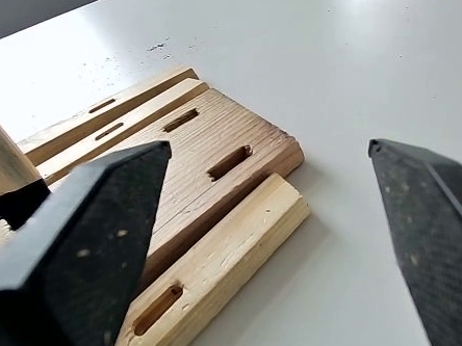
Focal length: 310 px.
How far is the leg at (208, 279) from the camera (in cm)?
17.7
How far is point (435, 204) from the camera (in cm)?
6.8
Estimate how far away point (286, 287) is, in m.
0.18
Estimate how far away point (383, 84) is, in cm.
30.4
